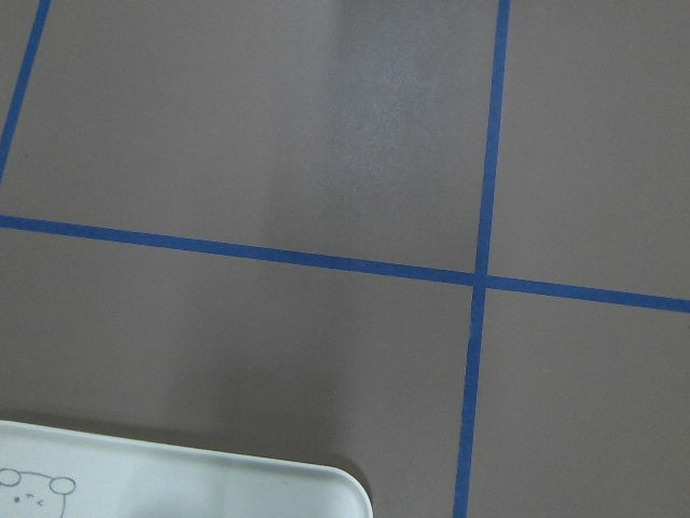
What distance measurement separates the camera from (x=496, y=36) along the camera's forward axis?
427 mm

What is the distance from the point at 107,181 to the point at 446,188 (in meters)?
0.278

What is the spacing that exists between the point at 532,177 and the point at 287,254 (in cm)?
20.8

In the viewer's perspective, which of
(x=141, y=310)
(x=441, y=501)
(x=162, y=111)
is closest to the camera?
(x=441, y=501)

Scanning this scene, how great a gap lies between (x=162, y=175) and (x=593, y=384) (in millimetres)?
378

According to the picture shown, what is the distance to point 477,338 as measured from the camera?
0.385m

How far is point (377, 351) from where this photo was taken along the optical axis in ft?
1.260

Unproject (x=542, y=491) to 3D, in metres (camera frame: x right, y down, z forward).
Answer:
(0.145, 0.172, 0.365)

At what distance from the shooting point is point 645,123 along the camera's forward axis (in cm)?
41.2

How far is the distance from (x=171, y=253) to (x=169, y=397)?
112 millimetres

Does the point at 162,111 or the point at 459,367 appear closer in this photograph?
the point at 459,367

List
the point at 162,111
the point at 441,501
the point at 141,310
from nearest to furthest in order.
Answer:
the point at 441,501, the point at 141,310, the point at 162,111

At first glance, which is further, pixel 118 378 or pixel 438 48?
pixel 438 48

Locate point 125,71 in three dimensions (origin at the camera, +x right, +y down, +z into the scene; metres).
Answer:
(-0.188, -0.159, 0.425)

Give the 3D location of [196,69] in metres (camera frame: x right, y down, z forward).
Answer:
(-0.127, -0.160, 0.424)

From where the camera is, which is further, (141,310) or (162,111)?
(162,111)

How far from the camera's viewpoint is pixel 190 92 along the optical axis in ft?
1.381

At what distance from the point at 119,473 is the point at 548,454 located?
1.045 ft

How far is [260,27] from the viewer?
1.413ft

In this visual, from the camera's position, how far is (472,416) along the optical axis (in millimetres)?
375

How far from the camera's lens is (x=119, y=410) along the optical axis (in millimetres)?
378

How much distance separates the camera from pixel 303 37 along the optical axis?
42.9 centimetres

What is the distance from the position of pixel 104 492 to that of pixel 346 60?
0.389 meters
